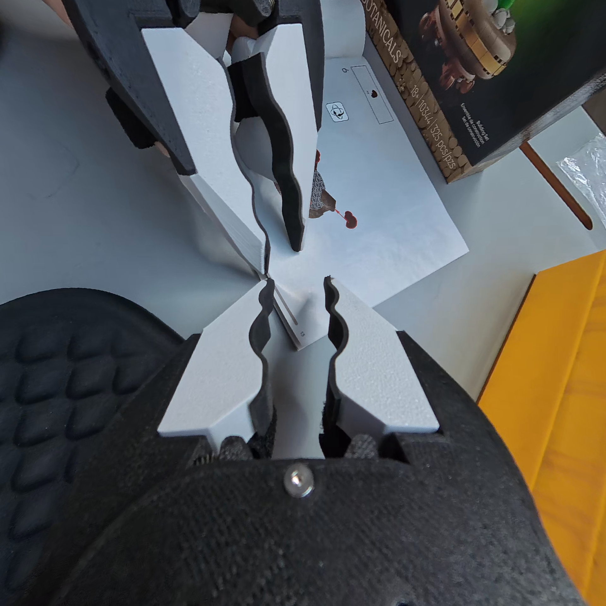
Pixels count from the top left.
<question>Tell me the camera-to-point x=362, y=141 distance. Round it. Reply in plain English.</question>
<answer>It's about 0.21 metres away.</answer>
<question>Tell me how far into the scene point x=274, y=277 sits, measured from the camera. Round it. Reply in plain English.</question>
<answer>Looks like 0.16 metres.</answer>
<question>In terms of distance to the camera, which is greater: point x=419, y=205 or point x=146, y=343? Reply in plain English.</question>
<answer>point x=419, y=205</answer>
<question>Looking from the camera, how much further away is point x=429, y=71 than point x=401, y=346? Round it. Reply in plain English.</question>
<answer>Around 0.12 metres deeper.</answer>
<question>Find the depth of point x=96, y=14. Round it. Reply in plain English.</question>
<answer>Somewhere near 0.07 metres.</answer>
